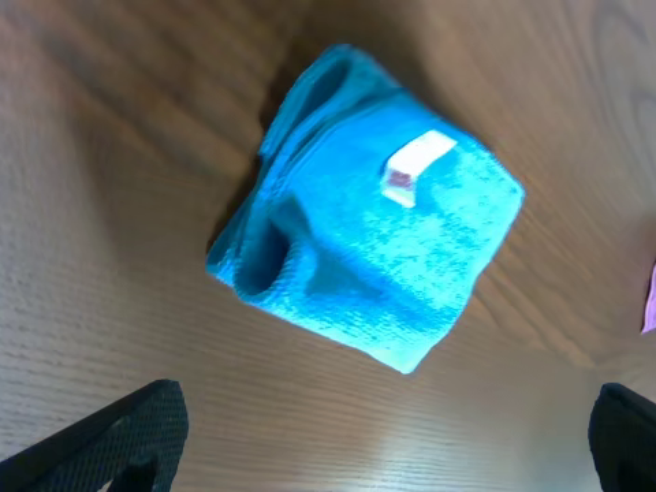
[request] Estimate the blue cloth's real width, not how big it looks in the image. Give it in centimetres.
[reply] 9.6 cm
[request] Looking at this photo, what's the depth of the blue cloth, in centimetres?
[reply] 20.1 cm
